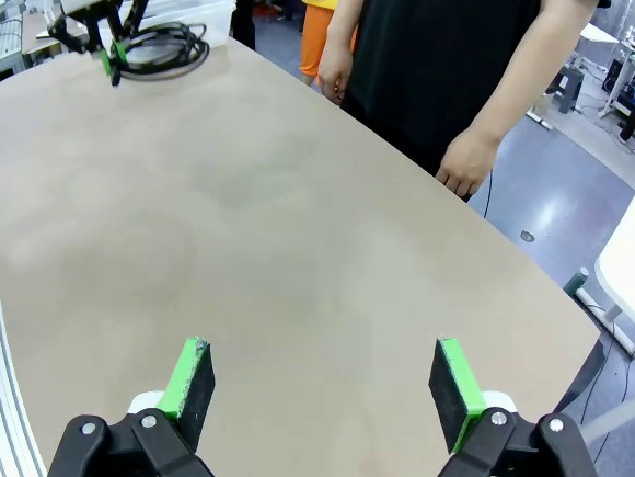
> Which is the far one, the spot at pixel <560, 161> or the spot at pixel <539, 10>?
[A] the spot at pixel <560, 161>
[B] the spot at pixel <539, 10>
A
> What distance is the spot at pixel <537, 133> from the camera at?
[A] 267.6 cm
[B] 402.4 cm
A
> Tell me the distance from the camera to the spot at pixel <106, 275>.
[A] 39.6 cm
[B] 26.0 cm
A
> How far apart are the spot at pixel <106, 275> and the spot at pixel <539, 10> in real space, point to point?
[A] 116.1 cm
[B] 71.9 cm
B
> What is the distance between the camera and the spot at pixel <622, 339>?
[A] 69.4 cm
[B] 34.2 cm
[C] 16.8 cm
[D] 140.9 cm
D
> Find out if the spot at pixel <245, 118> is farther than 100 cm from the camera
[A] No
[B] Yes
A
